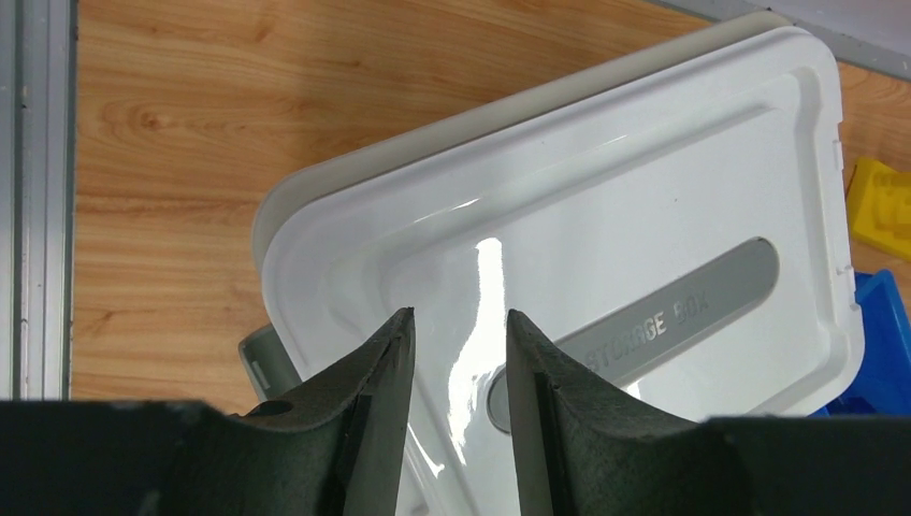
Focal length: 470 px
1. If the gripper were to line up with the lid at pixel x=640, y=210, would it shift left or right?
right
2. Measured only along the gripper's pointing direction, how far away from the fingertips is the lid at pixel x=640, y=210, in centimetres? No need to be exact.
7 cm
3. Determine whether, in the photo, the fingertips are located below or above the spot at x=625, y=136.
below
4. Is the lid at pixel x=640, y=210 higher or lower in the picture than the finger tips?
higher
